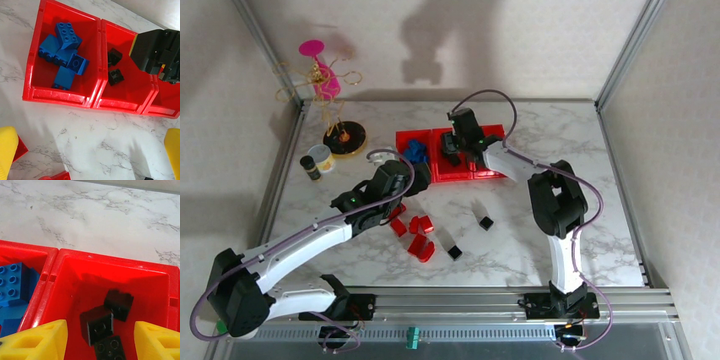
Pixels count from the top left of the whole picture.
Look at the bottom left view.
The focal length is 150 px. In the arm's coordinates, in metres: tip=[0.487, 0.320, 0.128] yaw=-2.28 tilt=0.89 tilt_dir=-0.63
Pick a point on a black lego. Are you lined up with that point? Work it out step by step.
Black lego: at (97, 324)
Going straight down, the gripper lands at: (108, 334)
Gap right in the picture ~ -0.011 m
Gap up in the picture ~ 0.009 m
Picture right, in the arm's axes = (cos(yaw), sin(yaw)) = (cos(-2.28), sin(-2.28)) = (-0.651, -0.759)
Picture up, in the arm's axes = (-sin(yaw), cos(yaw)) = (0.759, -0.651)
Move = gap right * picture right + gap up * picture up = -0.011 * (-0.651, -0.759) + 0.009 * (0.759, -0.651) = (0.014, 0.002) m
New position = tip + move = (0.487, 0.320) + (0.014, 0.002) = (0.501, 0.322) m
Length of the move = sqrt(0.014**2 + 0.002**2) = 0.014 m
Lined up (within 0.02 m)? 0.014 < 0.02, so yes
